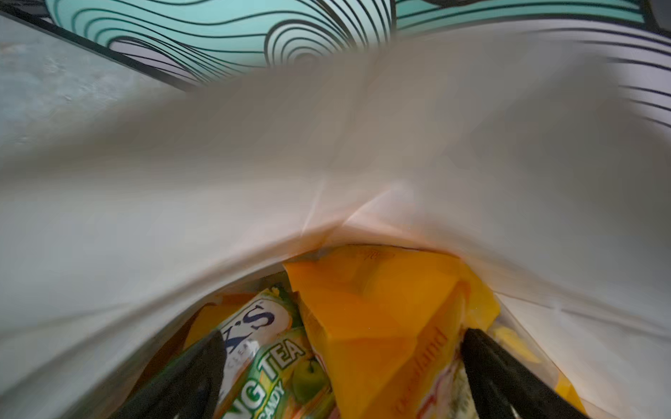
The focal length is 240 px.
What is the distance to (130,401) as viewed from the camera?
6.5 cm

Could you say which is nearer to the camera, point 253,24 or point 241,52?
point 253,24

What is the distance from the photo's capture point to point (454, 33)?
168 millimetres

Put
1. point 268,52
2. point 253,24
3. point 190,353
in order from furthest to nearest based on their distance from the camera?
point 268,52 → point 253,24 → point 190,353

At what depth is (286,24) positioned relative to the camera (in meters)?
0.199

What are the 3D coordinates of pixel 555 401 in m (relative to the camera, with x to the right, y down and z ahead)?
(0.055, 0.045, 0.059)

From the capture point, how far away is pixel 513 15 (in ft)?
0.490

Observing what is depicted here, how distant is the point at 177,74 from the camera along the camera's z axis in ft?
0.928

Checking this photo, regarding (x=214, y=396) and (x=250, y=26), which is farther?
(x=250, y=26)

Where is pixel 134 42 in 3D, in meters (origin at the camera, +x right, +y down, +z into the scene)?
(-0.213, -0.166, 0.260)

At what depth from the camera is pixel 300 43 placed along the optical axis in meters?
0.211

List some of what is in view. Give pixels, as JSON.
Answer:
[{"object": "crinkly green-yellow packet", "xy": [265, 351]}, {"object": "glossy orange packet", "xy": [373, 310]}]

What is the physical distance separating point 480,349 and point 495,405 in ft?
0.050

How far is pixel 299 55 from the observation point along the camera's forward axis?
0.222 m

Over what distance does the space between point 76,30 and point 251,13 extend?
220 mm

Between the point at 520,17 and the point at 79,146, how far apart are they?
0.382 metres

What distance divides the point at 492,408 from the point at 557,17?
0.665 feet

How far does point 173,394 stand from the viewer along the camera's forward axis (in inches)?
2.71
